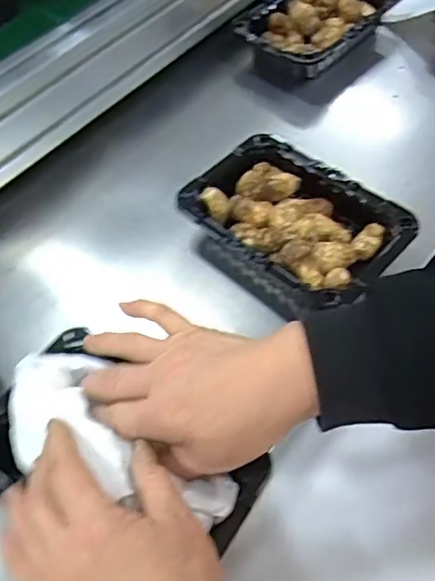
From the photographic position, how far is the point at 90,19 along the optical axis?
571 mm

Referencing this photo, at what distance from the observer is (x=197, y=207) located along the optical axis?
507mm

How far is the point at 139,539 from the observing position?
0.286 meters

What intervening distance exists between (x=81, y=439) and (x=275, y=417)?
11.8 centimetres

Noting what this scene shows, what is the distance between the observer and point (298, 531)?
0.415 m

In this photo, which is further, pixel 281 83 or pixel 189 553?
pixel 281 83

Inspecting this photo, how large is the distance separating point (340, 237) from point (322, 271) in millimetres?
42

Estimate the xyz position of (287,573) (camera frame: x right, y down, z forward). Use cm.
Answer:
(4.9, 19.6, 39.4)

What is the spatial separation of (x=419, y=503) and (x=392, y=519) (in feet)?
0.073

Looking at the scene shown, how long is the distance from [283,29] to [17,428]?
535 mm

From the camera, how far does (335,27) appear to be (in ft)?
2.111

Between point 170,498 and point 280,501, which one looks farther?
point 280,501

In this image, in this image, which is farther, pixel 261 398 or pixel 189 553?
pixel 261 398

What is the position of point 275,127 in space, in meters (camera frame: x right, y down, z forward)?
(0.065, -0.180, 0.618)

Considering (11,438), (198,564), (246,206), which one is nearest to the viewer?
(198,564)

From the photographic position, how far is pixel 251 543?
0.417 meters

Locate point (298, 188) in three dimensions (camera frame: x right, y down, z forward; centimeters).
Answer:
(7.6, -9.5, 52.2)

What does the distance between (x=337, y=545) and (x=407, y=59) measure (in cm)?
53.0

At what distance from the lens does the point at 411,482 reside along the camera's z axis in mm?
412

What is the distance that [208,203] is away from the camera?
0.510m

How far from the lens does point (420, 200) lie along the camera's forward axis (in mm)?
540

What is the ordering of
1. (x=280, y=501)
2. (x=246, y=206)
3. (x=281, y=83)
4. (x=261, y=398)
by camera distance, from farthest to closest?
(x=281, y=83) > (x=246, y=206) > (x=280, y=501) > (x=261, y=398)

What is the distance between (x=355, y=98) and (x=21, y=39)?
35.2 centimetres
